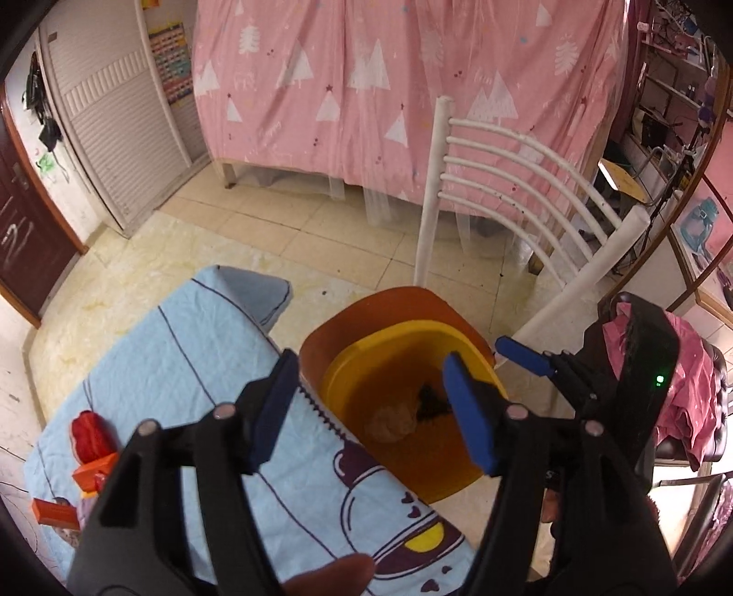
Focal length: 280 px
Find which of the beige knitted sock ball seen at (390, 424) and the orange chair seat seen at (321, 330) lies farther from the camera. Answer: I think the orange chair seat.
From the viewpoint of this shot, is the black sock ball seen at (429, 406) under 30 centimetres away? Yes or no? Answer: no
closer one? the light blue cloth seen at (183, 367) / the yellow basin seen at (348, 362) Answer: That would be the light blue cloth.
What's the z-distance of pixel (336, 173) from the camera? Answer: 123.1 centimetres or so.
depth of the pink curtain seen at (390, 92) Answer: Estimated at 90.9 centimetres.
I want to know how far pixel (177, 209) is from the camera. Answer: It's 160.6 centimetres away.
